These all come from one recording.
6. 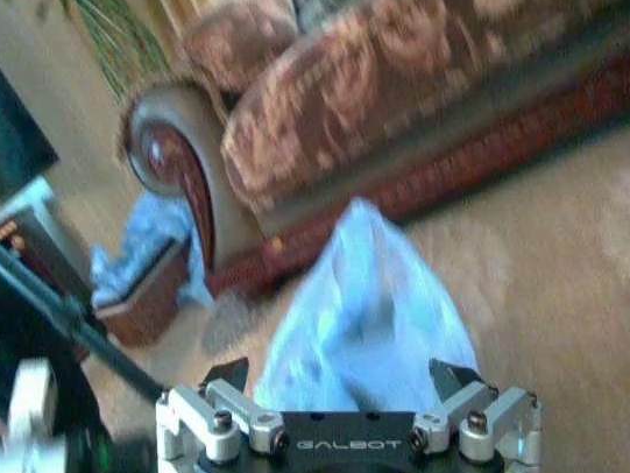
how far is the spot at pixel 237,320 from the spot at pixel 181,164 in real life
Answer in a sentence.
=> distance from the spot at pixel 181,164 to the spot at pixel 237,320 is roughly 44.2 centimeters
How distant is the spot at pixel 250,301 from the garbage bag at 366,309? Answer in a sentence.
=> Measured in 3D, the distance from the garbage bag at 366,309 to the spot at pixel 250,301 is 92.7 centimeters.
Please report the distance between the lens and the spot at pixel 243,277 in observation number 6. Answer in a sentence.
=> The distance between the lens and the spot at pixel 243,277 in observation number 6 is 120.2 centimeters.
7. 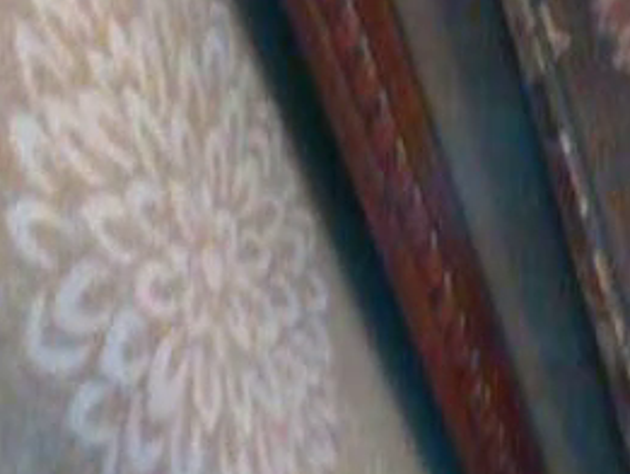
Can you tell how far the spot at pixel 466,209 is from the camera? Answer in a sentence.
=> The spot at pixel 466,209 sits 78.6 centimeters from the camera.
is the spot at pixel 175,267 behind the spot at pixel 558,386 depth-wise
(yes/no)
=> No
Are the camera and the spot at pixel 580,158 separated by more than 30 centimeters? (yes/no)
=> Yes
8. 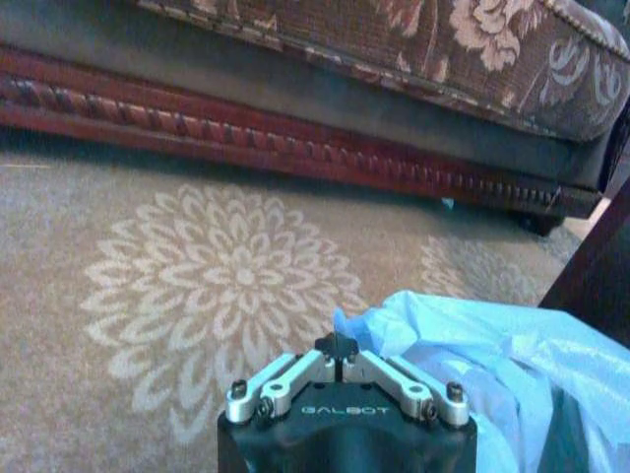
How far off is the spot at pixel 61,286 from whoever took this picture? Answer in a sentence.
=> Along the camera's viewing axis, the spot at pixel 61,286 is 42.1 centimeters out.
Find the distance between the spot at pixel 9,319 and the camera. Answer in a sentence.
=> Along the camera's viewing axis, the spot at pixel 9,319 is 37.4 centimeters out.
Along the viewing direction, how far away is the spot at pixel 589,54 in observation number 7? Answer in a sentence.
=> The spot at pixel 589,54 in observation number 7 appears at a camera distance of 62.2 centimeters.
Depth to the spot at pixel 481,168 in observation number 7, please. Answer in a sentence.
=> From where the picture was taken, the spot at pixel 481,168 in observation number 7 is about 76.4 centimeters away.
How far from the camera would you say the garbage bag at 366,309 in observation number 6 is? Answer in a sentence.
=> The image puts the garbage bag at 366,309 in observation number 6 at a depth of 46.9 centimeters.
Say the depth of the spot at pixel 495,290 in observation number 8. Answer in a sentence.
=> The spot at pixel 495,290 in observation number 8 is at a depth of 79.4 centimeters.
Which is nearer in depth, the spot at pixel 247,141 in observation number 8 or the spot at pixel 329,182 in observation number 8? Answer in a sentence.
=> When the spot at pixel 247,141 in observation number 8 and the spot at pixel 329,182 in observation number 8 are compared by distance to the camera, the closer is the spot at pixel 247,141 in observation number 8.
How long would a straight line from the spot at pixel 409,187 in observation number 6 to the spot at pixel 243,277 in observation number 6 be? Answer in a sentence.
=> The actual distance between the spot at pixel 409,187 in observation number 6 and the spot at pixel 243,277 in observation number 6 is close to 55.6 centimeters.
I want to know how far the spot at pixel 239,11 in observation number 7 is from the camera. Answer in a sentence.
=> The depth of the spot at pixel 239,11 in observation number 7 is 81.3 centimeters.
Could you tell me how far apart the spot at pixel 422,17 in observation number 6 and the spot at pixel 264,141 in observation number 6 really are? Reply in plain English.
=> Straight-line distance, the spot at pixel 422,17 in observation number 6 to the spot at pixel 264,141 in observation number 6: 41.2 centimeters.
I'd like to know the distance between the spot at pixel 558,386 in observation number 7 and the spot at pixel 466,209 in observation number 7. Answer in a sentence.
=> Taking depth into account, the spot at pixel 558,386 in observation number 7 and the spot at pixel 466,209 in observation number 7 are 18.7 centimeters apart.
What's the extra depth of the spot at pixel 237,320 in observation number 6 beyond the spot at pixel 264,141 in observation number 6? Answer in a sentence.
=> The range offset of the spot at pixel 237,320 in observation number 6 beyond the spot at pixel 264,141 in observation number 6 is 36.4 centimeters.
